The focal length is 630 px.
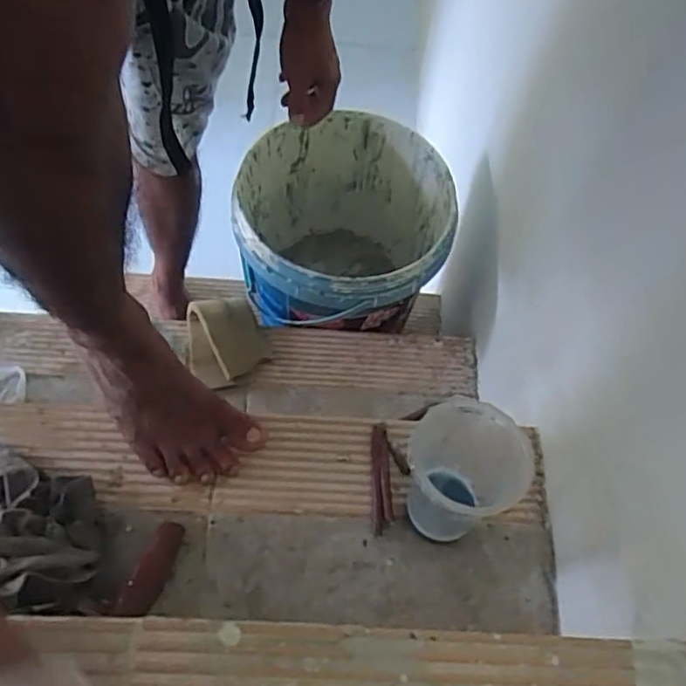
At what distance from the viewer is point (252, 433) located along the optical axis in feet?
2.005

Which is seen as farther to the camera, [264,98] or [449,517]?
[264,98]

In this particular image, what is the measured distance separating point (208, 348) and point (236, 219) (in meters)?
0.185

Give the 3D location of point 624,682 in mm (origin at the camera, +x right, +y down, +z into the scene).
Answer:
(154, 185, 346)

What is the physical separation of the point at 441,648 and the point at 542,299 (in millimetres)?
426

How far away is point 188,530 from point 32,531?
130mm

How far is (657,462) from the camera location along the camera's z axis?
414 millimetres

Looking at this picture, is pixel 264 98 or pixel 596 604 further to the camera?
pixel 264 98

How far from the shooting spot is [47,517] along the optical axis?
542mm

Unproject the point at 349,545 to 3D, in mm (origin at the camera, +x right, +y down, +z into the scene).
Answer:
(6, 188, 585)

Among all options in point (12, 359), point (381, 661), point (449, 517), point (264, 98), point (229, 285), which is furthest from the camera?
point (229, 285)

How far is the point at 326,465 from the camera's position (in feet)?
2.046

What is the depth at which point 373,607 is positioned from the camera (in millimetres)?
556

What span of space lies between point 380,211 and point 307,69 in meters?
0.463

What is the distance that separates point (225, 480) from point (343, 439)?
0.402 feet

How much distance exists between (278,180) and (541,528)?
66.6cm

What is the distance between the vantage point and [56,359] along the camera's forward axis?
2.931ft

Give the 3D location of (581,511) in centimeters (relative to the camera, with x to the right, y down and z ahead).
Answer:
(20.7, 14.6, 54.9)

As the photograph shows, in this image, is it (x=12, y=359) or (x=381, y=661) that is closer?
(x=381, y=661)

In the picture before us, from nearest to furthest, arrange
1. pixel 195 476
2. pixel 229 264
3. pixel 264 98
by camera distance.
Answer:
pixel 195 476
pixel 264 98
pixel 229 264

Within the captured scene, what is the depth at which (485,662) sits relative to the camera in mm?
347

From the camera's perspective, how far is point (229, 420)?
0.606 m

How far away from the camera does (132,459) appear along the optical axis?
610mm
